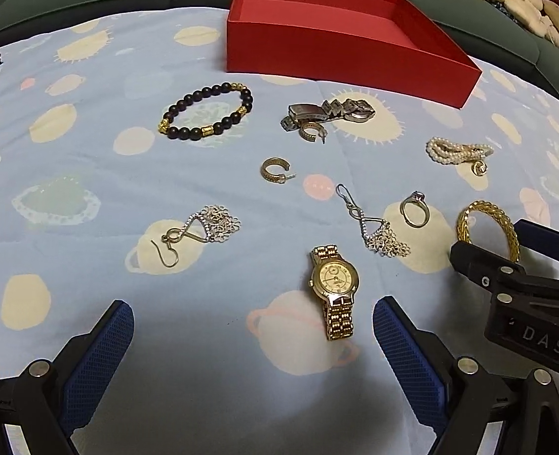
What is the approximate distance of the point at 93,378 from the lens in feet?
0.235

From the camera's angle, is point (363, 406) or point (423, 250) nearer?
point (363, 406)

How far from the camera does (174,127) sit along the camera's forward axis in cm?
18.7

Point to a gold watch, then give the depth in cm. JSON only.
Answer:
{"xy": [335, 288], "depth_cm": 13.7}

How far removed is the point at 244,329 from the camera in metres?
0.133

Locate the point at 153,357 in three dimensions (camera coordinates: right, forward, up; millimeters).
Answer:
(-55, 120, -59)

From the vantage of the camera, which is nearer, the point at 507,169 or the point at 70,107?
the point at 70,107

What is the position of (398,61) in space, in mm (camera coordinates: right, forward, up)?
(104, 220, 140)

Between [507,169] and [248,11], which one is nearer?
[507,169]

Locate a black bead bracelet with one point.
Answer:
(209, 112)

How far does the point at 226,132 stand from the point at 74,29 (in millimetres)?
312

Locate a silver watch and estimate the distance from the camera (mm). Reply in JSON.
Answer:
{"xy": [327, 112], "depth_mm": 208}

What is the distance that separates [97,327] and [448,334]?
164 mm

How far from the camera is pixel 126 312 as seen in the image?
103 millimetres

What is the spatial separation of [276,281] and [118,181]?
11.1 cm

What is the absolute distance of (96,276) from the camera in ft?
0.440

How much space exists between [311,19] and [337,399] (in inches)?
15.49

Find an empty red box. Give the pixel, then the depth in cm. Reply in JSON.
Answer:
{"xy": [332, 50], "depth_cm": 21.5}

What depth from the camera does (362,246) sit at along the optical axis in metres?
0.164

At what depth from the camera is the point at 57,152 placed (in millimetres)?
172

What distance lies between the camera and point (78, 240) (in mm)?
142
